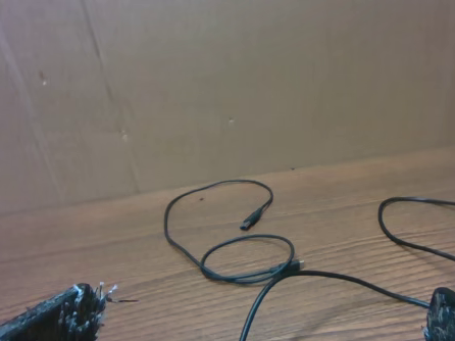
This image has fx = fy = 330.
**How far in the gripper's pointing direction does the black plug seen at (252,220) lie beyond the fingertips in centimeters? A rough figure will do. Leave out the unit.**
34

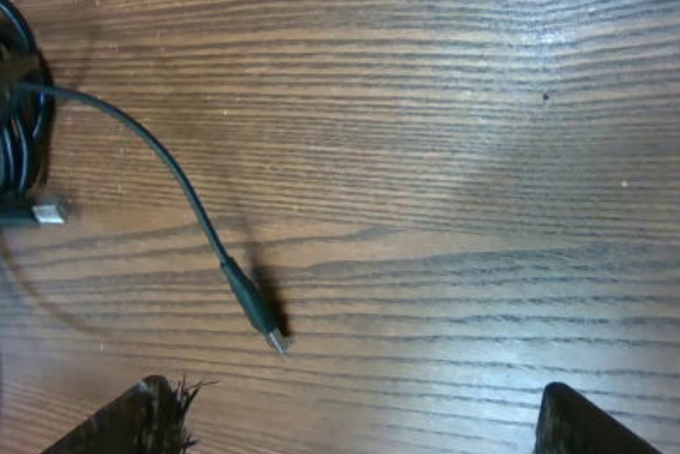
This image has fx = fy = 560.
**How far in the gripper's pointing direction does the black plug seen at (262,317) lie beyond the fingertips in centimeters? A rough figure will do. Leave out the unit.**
13

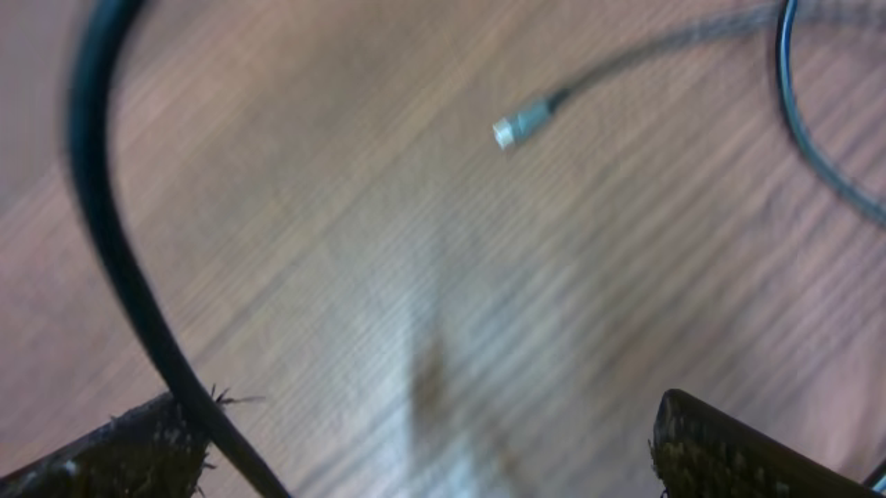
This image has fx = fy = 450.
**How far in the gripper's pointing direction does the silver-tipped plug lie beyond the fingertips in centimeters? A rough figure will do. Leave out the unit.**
15

